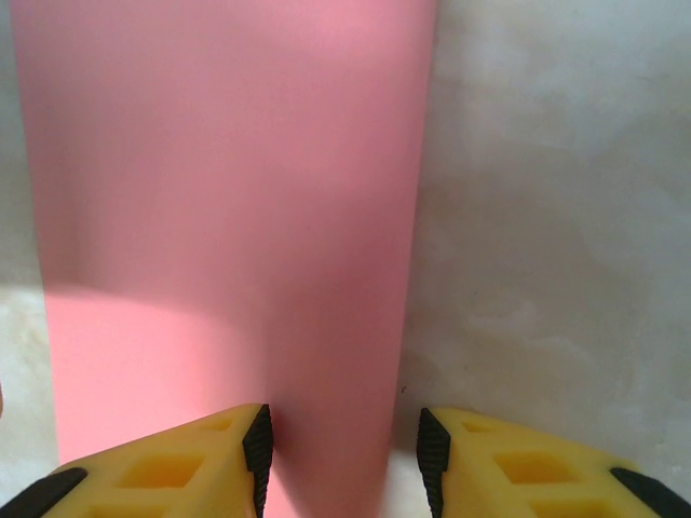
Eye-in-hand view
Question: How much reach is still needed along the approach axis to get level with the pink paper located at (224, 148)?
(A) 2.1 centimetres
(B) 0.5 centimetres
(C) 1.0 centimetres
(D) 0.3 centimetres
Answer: A

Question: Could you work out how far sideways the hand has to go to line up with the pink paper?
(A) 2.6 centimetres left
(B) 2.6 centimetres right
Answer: A

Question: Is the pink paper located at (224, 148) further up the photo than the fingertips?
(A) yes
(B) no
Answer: A

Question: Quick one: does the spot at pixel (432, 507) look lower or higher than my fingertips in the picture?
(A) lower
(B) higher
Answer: A

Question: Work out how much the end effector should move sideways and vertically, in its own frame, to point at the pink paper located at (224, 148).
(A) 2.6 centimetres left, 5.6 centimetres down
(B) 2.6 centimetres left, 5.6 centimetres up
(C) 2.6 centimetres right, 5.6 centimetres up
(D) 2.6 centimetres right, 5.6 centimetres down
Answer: B

